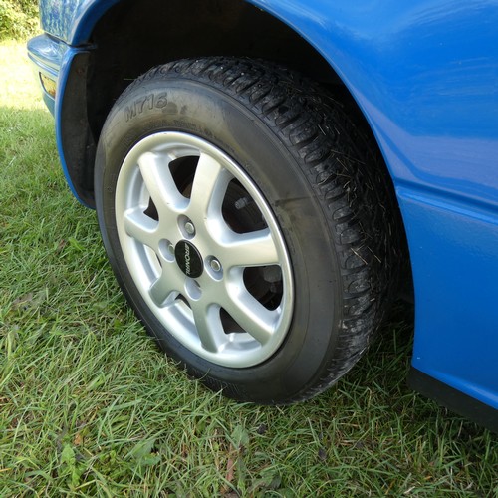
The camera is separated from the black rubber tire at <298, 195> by 110 cm.
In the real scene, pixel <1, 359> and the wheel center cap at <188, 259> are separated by 40 cm, point to point.
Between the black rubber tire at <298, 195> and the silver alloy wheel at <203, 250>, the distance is 22 cm.
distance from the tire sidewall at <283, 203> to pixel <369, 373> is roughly 44 cm
